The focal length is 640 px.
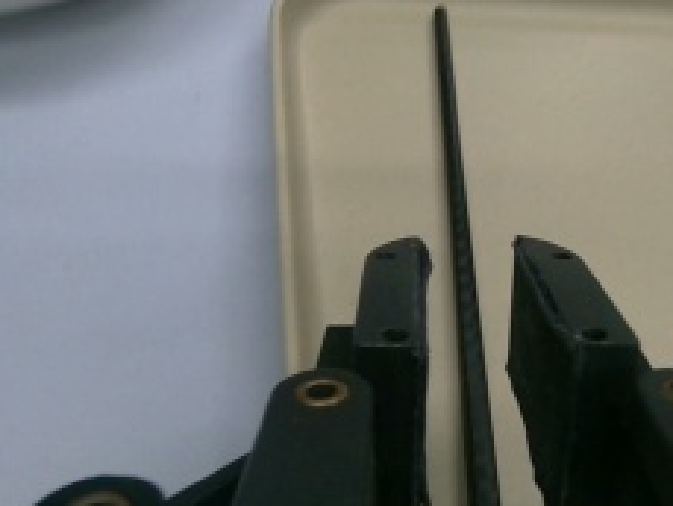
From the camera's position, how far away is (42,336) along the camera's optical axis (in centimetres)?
13.8

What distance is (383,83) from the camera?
7.49 inches

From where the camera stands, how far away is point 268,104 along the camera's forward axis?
0.184m

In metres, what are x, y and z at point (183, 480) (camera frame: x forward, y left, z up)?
(0.123, 0.028, -0.043)

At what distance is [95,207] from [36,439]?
5.6 cm

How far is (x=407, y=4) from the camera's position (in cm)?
21.3

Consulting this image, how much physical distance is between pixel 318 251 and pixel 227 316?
0.026 metres

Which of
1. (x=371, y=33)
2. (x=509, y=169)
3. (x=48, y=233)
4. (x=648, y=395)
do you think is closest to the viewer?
(x=648, y=395)

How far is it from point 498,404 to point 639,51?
14.7 cm

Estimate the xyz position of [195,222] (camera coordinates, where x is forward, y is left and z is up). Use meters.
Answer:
(0.159, 0.033, 0.007)

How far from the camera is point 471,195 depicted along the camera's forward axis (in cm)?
16.8

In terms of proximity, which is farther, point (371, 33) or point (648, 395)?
point (371, 33)

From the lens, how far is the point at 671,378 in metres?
0.062

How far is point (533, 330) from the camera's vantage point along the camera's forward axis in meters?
0.077

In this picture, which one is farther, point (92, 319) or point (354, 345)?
point (92, 319)

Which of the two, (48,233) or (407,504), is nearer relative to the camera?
(407,504)

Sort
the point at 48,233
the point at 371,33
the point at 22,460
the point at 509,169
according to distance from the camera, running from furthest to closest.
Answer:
1. the point at 371,33
2. the point at 509,169
3. the point at 48,233
4. the point at 22,460

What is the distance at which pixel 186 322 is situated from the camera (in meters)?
0.143

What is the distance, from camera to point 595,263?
0.158m

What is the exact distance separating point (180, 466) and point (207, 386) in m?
0.017

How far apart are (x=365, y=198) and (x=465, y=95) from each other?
0.053 m

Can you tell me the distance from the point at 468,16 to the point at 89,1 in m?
0.121

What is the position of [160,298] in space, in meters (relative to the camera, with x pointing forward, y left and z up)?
(0.146, 0.038, -0.010)
